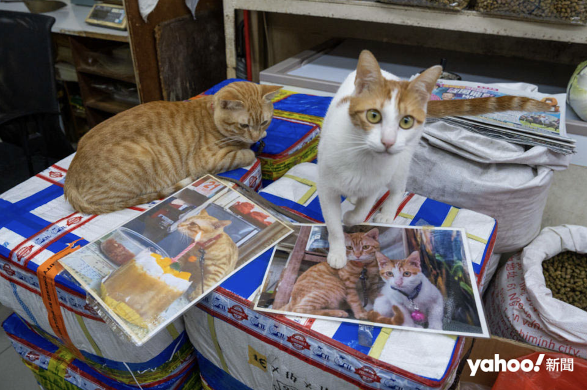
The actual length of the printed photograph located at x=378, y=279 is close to 28.0 centimetres.
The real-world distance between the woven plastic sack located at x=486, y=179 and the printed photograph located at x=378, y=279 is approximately 36.5 centimetres.
